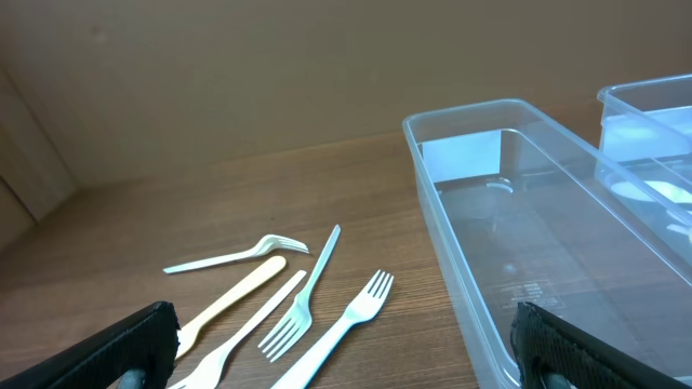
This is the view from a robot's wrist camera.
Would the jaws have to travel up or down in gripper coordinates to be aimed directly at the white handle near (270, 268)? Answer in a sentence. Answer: It's down.
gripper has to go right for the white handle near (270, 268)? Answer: Nope.
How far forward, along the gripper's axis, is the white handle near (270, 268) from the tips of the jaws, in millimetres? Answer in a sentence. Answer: I'd say 222mm.
